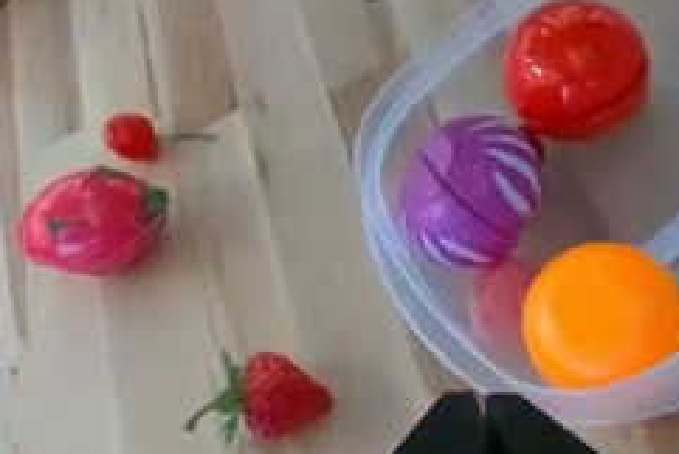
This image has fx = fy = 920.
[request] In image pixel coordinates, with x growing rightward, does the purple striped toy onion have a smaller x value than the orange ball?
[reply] Yes
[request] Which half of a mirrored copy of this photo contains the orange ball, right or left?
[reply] Left
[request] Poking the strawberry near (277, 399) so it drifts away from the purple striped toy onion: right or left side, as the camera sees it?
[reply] Right
